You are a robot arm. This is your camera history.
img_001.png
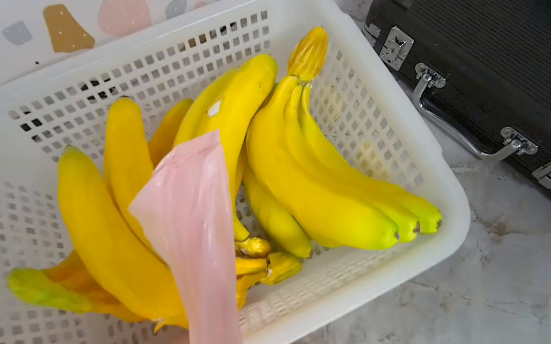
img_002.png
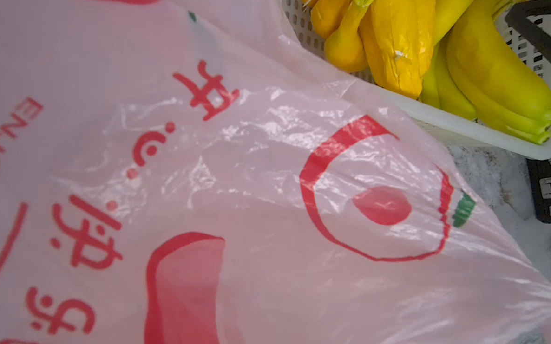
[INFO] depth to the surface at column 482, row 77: 0.343 meters
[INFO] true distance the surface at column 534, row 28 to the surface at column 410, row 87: 0.118 meters
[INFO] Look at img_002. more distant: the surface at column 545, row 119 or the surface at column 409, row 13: The surface at column 545, row 119
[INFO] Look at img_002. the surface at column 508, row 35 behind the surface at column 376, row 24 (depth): 0.138 meters
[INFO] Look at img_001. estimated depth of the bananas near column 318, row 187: 0.217 meters
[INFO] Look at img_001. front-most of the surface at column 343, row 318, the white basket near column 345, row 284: The white basket near column 345, row 284
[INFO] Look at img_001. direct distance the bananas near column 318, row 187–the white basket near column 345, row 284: 0.065 meters
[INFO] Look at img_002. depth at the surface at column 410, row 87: 0.294 meters
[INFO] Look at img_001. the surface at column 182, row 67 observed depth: 0.308 meters
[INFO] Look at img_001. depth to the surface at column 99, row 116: 0.298 meters
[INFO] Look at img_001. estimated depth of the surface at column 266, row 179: 0.240 meters
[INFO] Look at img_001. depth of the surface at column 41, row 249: 0.269 meters
